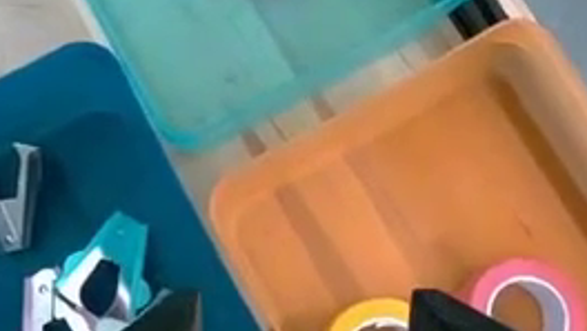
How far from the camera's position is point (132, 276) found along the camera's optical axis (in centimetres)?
35.3

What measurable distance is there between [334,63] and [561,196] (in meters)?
0.144

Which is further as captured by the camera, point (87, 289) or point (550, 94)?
point (550, 94)

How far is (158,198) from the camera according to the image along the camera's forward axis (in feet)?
1.249

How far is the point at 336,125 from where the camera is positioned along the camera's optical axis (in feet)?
1.166

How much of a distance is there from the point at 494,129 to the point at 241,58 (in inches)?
5.78

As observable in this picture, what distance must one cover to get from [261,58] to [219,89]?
3.0 centimetres

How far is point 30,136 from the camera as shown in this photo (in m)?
0.374

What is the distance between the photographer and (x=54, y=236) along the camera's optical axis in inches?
14.63

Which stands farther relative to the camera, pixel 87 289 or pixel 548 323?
pixel 548 323

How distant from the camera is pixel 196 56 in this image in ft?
1.335

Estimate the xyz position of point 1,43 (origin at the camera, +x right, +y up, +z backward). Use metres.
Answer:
(-0.165, 0.069, -0.398)

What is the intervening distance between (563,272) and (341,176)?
130 millimetres

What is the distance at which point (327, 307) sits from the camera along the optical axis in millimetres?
381

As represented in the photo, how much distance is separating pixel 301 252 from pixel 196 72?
11.6 cm

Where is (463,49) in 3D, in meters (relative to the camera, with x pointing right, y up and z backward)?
(0.081, 0.055, -0.355)

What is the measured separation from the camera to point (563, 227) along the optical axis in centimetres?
40.1

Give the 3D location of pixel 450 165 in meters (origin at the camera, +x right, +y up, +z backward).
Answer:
(0.086, 0.000, -0.404)

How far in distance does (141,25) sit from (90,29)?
0.029 meters

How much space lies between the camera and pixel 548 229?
1.312 feet
